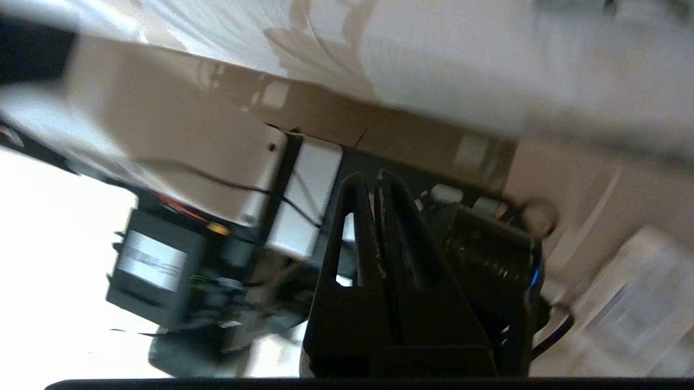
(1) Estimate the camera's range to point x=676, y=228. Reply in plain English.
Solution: Point x=676, y=228 has a depth from the camera of 0.455 m.
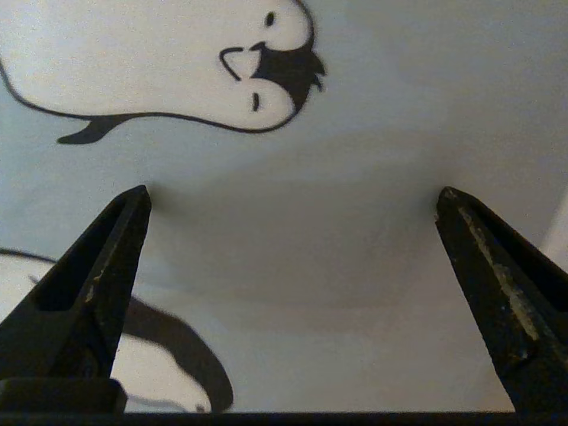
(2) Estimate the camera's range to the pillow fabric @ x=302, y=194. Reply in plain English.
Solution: The pillow fabric @ x=302, y=194 has a depth from the camera of 0.130 m.
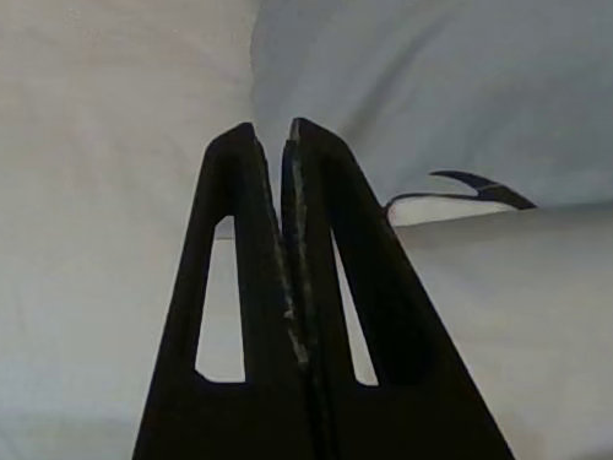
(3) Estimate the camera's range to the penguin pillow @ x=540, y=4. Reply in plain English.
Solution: The penguin pillow @ x=540, y=4 has a depth from the camera of 0.373 m.
